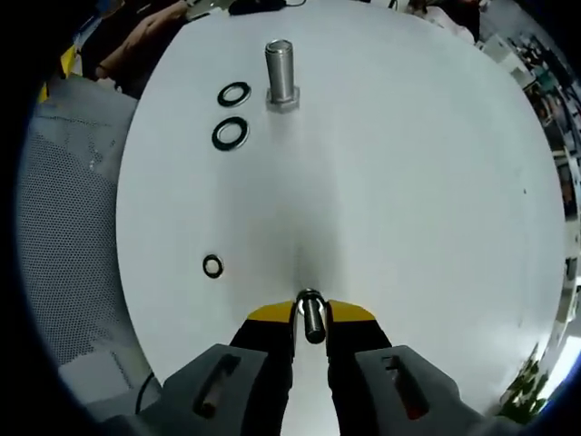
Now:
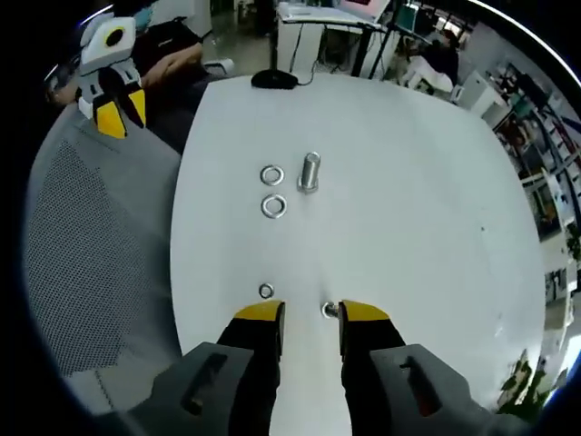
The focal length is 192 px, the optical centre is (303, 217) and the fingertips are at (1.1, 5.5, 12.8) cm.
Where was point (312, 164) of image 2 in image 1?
[280, 55]
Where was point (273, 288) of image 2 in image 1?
[222, 262]
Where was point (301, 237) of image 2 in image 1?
[269, 176]
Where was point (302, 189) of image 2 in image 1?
[274, 105]
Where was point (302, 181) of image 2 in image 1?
[272, 90]
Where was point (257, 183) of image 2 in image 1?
[213, 107]
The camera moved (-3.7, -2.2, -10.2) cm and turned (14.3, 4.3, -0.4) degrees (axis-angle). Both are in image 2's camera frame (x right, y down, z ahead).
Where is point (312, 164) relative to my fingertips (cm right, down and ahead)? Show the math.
Match in image 1: (280, 55)
Lens distortion: too large to triangulate
Estimated depth ~ 22.3 cm
Right of the camera = (x - centre x) * depth / focal length = (312 - 303) * 22.3 / 192 = 1.0 cm
Down from the camera = (y - centre y) * depth / focal length = (164 - 217) * 22.3 / 192 = -6.2 cm
From the fingertips = (right, down, depth) - fingertips = (1.0, -6.2, 22.3) - (1.1, 5.5, 12.8) = (-0.1, -11.7, 9.5) cm
Between the fingers? no
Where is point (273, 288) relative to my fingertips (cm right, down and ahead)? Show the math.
Match in image 1: (222, 262)
Lens distortion: small
With the camera's turn undone = (222, 262) rotated by (-14.3, -4.3, 0.4) degrees = (195, 319)
Disparity in x = 195 - 273 = -78 px
Pixels from centre = 195 - 303 = -108 px
Depth = (focal length * move right - pixels from centre * move ahead) / disparity = (192 * (-3.7) - (-108) * (-10.2)) / (-78) = (-710.4 - 1101.6) / (-78) = -1812 / (-78) = 23.2 cm
Right of the camera ~ -3.8 cm
Down from the camera ~ 9.2 cm
From the fingertips = (right, down, depth) - fingertips = (-3.8, 9.2, 23.2) - (1.1, 5.5, 12.8) = (-4.9, 3.7, 10.4) cm
Between the fingers? no
